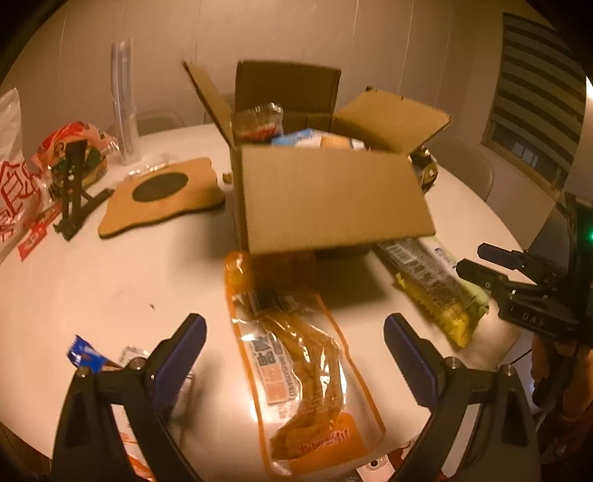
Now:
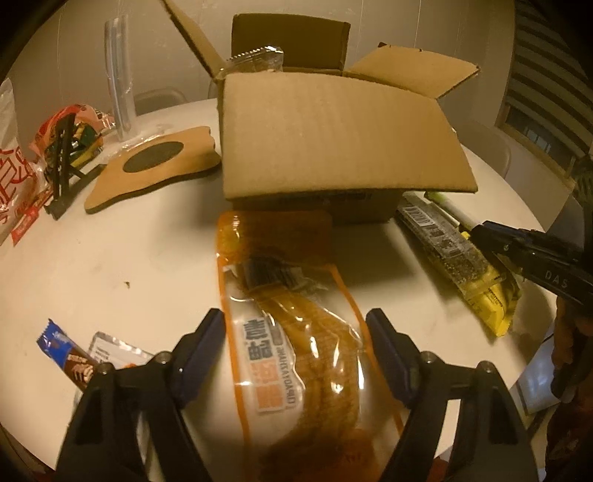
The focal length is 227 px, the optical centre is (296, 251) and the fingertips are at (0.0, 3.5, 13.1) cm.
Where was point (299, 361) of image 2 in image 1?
[295, 365]
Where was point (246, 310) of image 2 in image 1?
[253, 329]
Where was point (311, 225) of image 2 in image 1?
[302, 261]
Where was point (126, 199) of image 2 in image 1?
[139, 228]
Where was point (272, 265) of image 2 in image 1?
[271, 294]
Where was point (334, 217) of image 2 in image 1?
[317, 253]
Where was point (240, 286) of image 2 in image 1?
[247, 311]
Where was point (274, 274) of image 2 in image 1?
[272, 301]
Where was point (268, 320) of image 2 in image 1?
[270, 336]
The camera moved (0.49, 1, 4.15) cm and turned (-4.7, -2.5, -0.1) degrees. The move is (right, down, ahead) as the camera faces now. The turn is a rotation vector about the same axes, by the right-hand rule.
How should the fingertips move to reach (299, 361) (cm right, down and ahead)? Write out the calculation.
In image 1: (295, 365)
Lens distortion: too large to triangulate
Estimated depth ~ 10.2 cm
Right of the camera ~ 0.1 cm
Down from the camera ~ 5.4 cm
Offset = (right, down, depth) - fingertips = (0.1, 5.4, 10.2) - (0.0, 3.5, 13.1) = (0.1, 1.9, -2.9) cm
Between the fingers? maybe
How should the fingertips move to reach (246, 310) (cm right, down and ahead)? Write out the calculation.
In image 1: (253, 329)
Lens distortion: too large to triangulate
Estimated depth ~ 12.0 cm
Right of the camera = (x - centre x) * depth / focal length = (246 - 296) * 12.0 / 227 = -2.6 cm
Down from the camera = (y - centre y) * depth / focal length = (310 - 251) * 12.0 / 227 = 3.1 cm
Offset = (right, down, depth) - fingertips = (-2.6, 3.1, 12.0) - (0.0, 3.5, 13.1) = (-2.6, -0.4, -1.1) cm
Between the fingers? maybe
